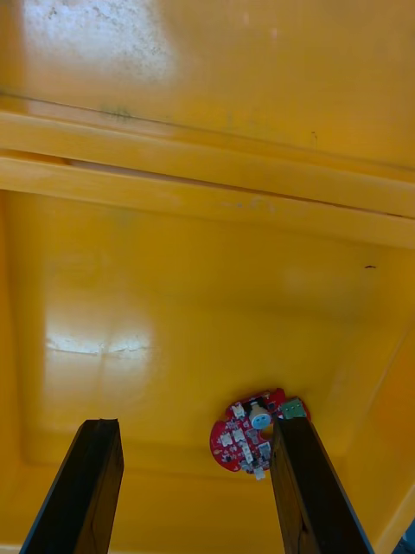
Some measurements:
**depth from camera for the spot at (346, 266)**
Approximately 24.1 centimeters.

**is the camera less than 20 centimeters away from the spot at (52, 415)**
Nope

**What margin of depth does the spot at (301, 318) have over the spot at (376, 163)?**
My estimate is 4.7 centimeters.

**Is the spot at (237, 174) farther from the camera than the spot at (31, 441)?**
Nope

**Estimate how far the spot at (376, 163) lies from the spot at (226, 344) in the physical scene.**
They're about 16.4 centimeters apart.

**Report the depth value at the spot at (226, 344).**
The depth is 26.7 centimeters.

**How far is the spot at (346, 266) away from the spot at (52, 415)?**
That's roughly 27.1 centimeters.

